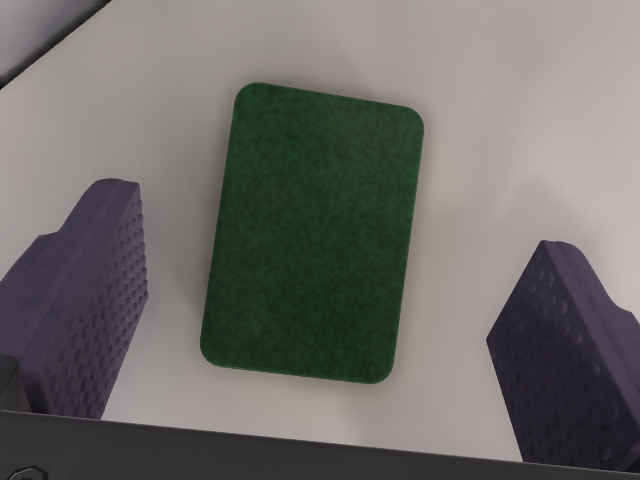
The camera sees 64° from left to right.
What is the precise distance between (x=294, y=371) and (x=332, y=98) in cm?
9.1

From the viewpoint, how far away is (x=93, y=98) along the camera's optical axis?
0.636 ft

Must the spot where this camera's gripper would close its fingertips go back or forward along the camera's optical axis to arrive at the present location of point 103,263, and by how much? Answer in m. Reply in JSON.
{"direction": "back", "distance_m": 0.034}

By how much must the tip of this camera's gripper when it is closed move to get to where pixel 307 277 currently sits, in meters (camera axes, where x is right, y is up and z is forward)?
(-0.008, -0.005, 0.037)

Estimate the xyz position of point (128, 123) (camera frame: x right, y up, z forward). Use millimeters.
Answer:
(-73, 45, 195)

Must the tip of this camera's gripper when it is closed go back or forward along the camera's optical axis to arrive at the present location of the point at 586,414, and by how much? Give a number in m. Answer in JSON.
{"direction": "back", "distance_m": 0.034}

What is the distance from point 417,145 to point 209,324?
9.1 centimetres

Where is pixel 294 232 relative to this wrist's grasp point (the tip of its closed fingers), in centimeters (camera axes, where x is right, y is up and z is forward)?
(-1.2, 1.0, 3.7)

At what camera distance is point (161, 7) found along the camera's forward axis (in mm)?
197

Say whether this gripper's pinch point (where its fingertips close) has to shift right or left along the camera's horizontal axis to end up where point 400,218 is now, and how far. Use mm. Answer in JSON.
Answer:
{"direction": "right", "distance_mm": 24}

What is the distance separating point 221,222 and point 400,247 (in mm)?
60

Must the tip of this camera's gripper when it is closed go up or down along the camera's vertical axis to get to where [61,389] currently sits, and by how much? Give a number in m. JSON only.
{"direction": "down", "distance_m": 0.017}

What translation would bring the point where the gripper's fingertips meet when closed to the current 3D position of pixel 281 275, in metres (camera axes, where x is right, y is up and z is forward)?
(-0.016, -0.004, 0.036)

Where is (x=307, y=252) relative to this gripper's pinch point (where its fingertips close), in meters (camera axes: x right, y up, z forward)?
(-0.008, 0.004, 0.037)

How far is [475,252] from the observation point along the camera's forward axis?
20.7 cm

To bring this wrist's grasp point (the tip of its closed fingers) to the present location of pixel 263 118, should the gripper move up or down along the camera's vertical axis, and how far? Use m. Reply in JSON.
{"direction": "up", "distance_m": 0.048}

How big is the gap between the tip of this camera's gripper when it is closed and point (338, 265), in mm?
38

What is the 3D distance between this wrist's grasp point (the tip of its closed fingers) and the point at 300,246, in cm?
3.9

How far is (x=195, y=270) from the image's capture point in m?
0.196

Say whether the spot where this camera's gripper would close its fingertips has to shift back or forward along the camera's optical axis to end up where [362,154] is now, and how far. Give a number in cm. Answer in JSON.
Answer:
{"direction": "forward", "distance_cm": 3.9}
